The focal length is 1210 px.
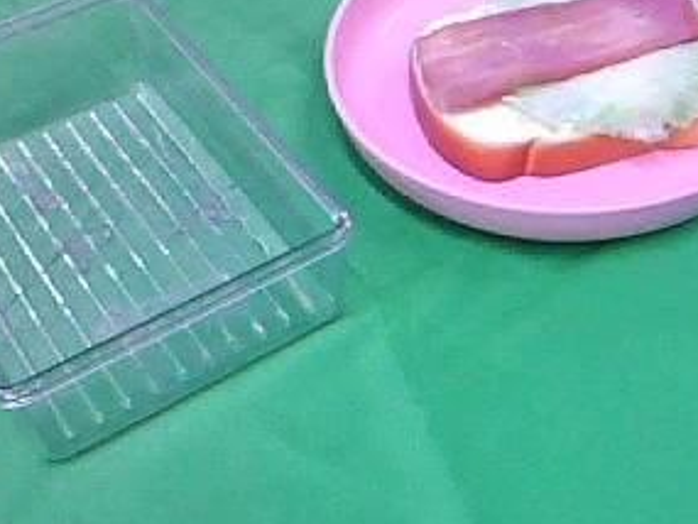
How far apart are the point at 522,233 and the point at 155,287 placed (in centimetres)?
14.6

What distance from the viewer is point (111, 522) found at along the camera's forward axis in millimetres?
416

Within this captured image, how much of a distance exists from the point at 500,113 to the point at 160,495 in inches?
8.21

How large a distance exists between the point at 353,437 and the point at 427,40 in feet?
0.627

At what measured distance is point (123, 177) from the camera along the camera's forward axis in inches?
21.02

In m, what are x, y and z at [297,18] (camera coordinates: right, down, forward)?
(-0.024, -0.118, 0.602)

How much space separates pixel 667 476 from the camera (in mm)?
406

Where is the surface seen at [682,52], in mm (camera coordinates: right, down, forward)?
(144, -91, 517)

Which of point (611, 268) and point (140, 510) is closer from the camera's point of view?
point (140, 510)

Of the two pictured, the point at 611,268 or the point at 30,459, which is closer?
the point at 30,459

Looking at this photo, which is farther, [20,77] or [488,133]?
[20,77]

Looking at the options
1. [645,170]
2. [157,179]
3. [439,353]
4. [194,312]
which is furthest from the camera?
[157,179]

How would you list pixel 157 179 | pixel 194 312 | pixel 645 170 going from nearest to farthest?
pixel 194 312 < pixel 645 170 < pixel 157 179

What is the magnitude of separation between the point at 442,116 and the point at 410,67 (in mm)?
49

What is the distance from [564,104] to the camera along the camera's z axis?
50.3 centimetres

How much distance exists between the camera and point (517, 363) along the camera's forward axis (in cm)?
44.5

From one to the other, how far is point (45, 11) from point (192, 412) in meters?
0.201

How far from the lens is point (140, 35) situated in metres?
0.554

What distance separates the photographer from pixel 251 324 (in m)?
0.440

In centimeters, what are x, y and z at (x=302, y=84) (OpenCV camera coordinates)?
(-2.1, -8.2, 56.8)

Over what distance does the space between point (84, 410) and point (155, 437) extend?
1.13 inches

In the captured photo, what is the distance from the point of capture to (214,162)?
53.4 centimetres

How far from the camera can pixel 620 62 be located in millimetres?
515
